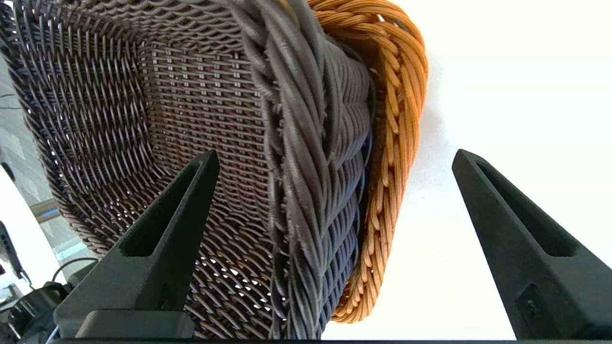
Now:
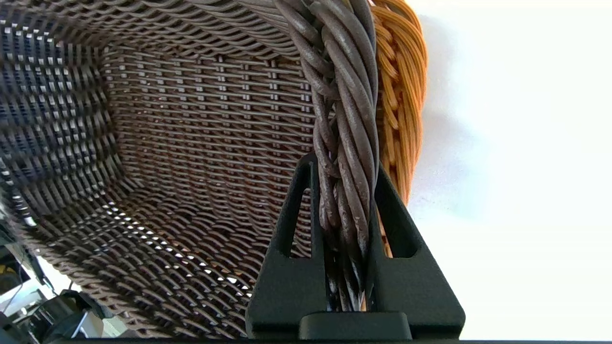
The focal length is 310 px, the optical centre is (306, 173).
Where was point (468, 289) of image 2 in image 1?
[458, 289]
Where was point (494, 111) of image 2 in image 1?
[491, 118]
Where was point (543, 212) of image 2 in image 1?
hidden
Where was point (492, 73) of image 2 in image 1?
[491, 83]
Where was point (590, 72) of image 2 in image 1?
[580, 86]
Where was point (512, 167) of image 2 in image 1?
[506, 172]
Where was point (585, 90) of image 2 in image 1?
[575, 103]
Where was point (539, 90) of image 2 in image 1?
[533, 101]
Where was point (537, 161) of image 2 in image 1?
[529, 167]
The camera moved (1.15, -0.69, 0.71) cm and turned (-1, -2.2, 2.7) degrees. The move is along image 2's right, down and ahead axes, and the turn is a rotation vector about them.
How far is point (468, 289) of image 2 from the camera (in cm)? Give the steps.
Match in image 1: (458, 289)
Lens distortion: small
Corrected for the turn = (458, 289) rotated by (1, 2.2, -2.7) degrees = (477, 277)
Parallax in y = 277 - 289 = -12 px
Pixels from centre = 277 - 173 = 104 px
Depth = (focal length * move down - pixels from centre * move ahead) / parallax = (310 * (-0.69) - 104 * 0.71) / (-12) = (-213.9 - 73.84) / (-12) = -287.74 / (-12) = 24.0 cm
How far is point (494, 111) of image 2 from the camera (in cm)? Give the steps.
Match in image 1: (491, 118)
Lens distortion: small
Corrected for the turn = (491, 118) rotated by (1, 2.2, -2.7) degrees = (505, 102)
Parallax in x = 505 - 494 = 11 px
Pixels from centre = 505 - 306 = 199 px
Depth = (focal length * move right - pixels from centre * move ahead) / parallax = (310 * 1.15 - 199 * 0.71) / 11 = (356.5 - 141.29) / 11 = 215.21 / 11 = 19.6 cm
